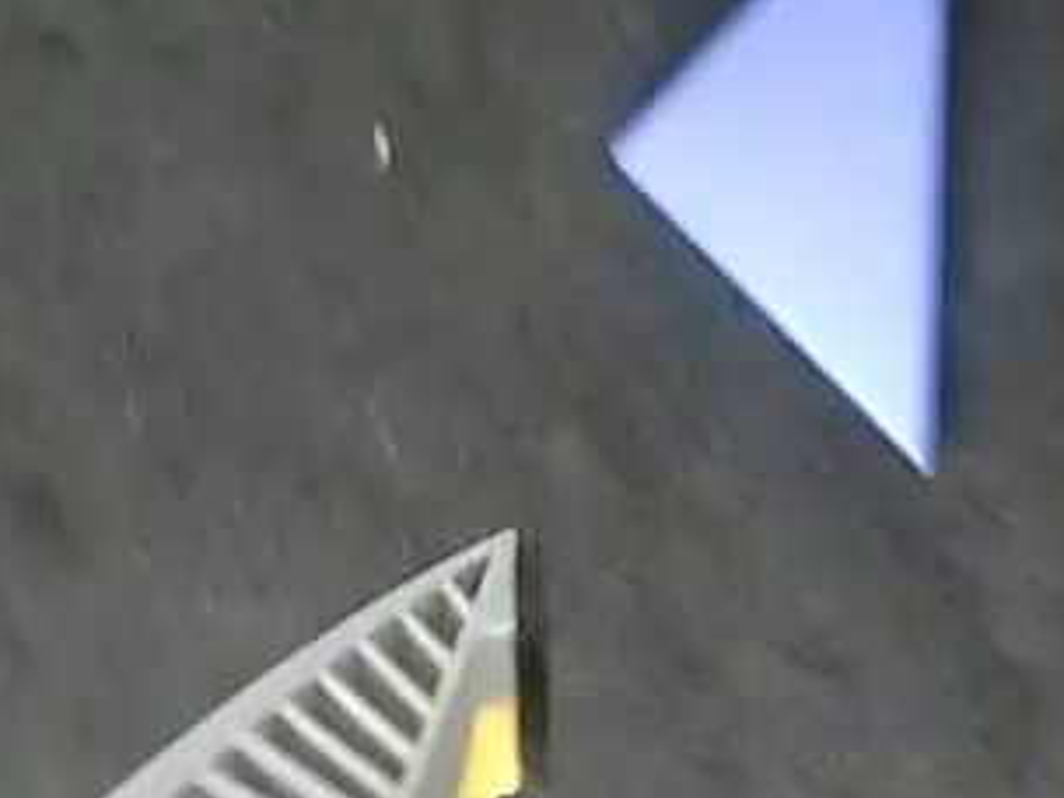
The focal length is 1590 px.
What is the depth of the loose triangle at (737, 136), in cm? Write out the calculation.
Physical size ≈ 3.4 cm
Endpoints: (617, 133), (946, 142)
Size in the image = √((946 - 617)² + (142 - 133)²) = 329 px
Depth = focal length × physical size / size in the image = 1590 × 3.4 / 329 = 16.4 cm
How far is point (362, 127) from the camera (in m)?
0.176
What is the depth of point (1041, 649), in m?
0.179
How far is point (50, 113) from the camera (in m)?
0.183
